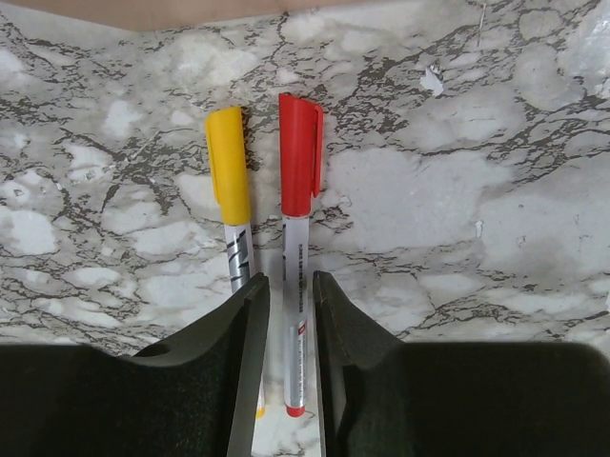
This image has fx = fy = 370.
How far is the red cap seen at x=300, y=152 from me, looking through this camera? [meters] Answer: 0.128 m.
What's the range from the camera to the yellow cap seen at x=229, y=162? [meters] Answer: 0.130 m.
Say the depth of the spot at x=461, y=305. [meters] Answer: 0.155 m.
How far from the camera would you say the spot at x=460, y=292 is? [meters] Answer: 0.153 m.
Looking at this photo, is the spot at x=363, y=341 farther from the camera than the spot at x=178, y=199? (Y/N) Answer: N.
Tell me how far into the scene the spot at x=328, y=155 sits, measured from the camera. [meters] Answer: 0.137 m.
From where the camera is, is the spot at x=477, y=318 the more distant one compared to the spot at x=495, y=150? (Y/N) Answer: Y.
